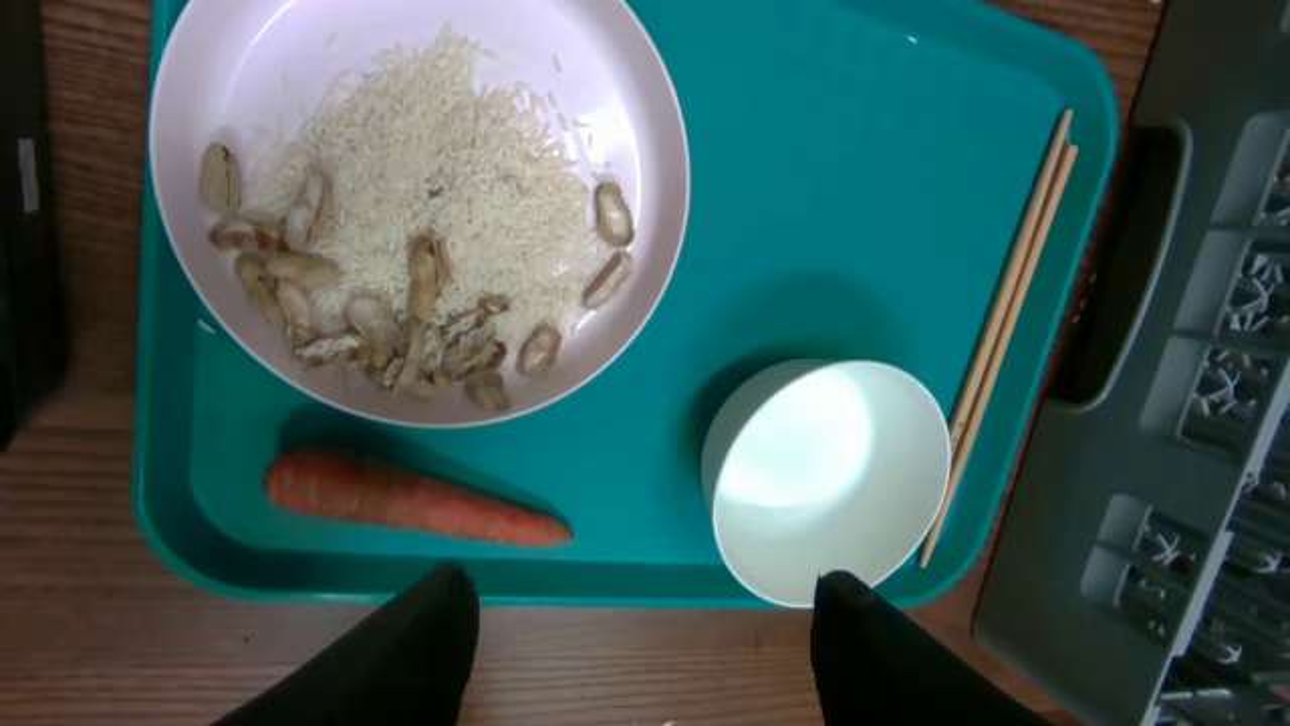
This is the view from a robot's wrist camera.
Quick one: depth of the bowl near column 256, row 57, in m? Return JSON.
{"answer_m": 0.222}
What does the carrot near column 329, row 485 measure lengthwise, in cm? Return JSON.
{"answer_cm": 11.6}
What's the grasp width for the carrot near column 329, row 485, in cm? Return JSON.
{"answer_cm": 2.1}
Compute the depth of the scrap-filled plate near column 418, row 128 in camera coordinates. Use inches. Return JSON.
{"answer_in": 9.4}
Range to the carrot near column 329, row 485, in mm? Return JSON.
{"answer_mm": 247}
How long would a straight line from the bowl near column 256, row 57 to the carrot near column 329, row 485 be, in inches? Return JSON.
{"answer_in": 6.0}
